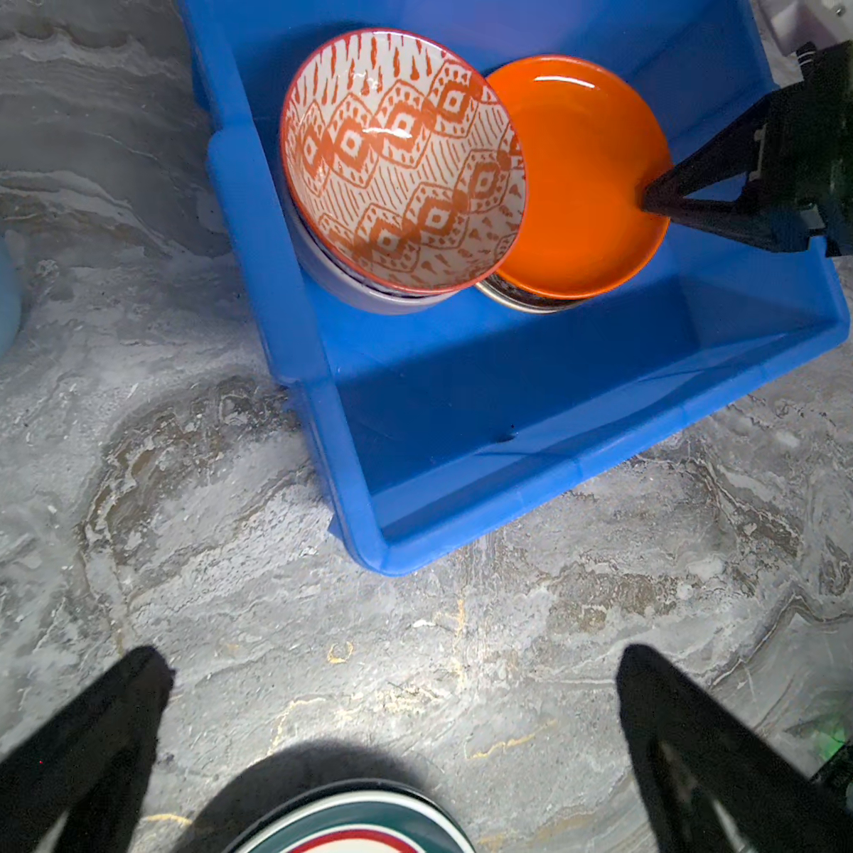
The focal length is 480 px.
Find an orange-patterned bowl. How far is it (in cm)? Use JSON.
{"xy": [399, 149], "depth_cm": 25.6}
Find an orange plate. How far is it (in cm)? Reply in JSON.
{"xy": [593, 143], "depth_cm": 32.6}
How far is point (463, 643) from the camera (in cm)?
28.9
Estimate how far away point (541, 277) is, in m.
0.305
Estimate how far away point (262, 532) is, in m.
0.254
